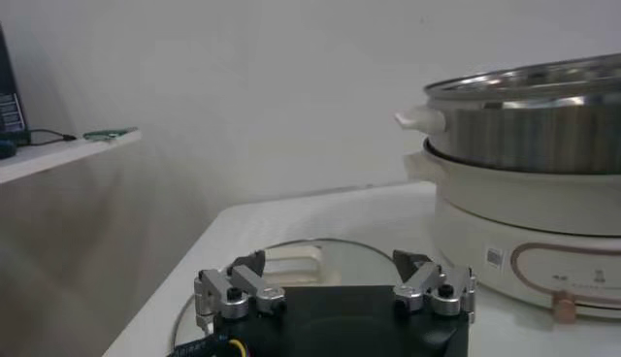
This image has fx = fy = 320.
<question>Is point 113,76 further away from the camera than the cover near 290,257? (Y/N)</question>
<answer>Y</answer>
